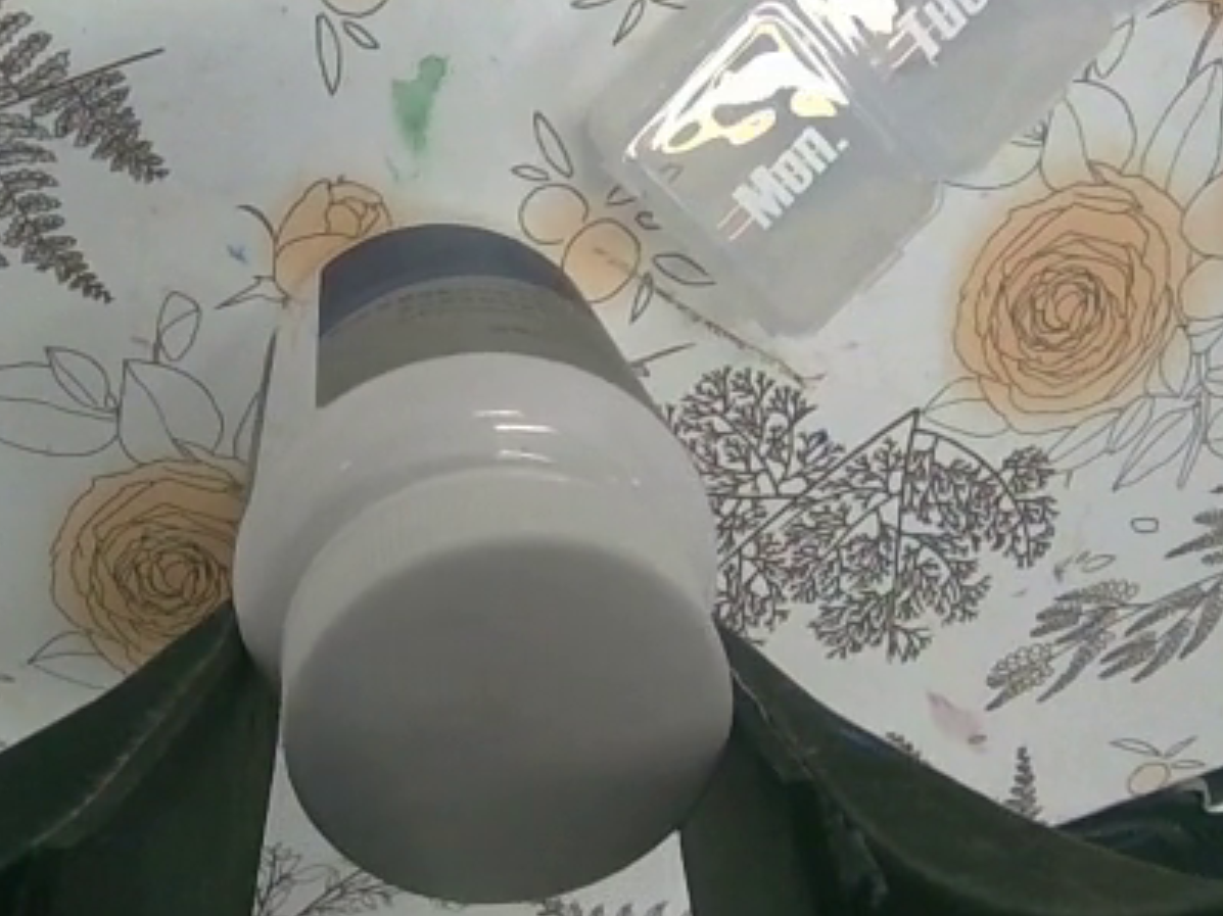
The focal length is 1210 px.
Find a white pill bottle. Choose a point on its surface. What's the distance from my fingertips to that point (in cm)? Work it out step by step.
Where the fingertips would meet: pixel (473, 637), depth ≈ 14.9 cm
White pill bottle: pixel (485, 632), depth ≈ 10.1 cm
Ahead = object depth - fingertip depth = 10.1 - 14.9 = -4.8 cm
Right of the fingertips ≈ 0.1 cm
Down from the fingertips ≈ -0.6 cm
Straight-line distance = sqrt(ahead^2 + right^2 + down^2) = sqrt((-4.8)^2 + 0.1^2 + (-0.6)^2) = 4.8 cm
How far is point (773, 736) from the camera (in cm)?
10.1
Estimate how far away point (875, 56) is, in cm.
14.6
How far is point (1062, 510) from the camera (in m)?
0.205
